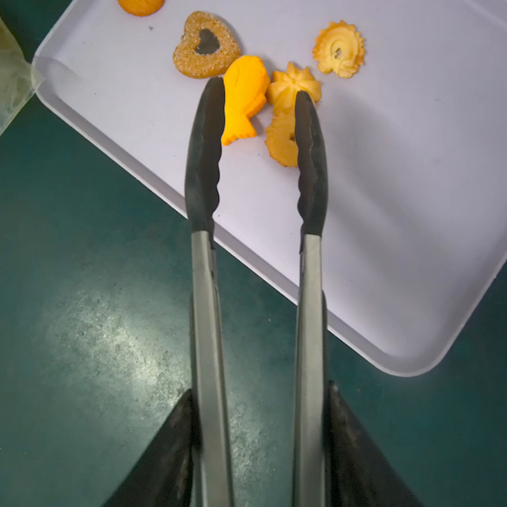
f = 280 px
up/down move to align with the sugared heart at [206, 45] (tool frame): up 12.1 centimetres
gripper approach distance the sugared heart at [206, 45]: 21.2 centimetres
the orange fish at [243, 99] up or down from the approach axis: up
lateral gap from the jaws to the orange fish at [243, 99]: left 1.3 centimetres
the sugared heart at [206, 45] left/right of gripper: left
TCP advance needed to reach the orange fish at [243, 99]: 17.6 centimetres
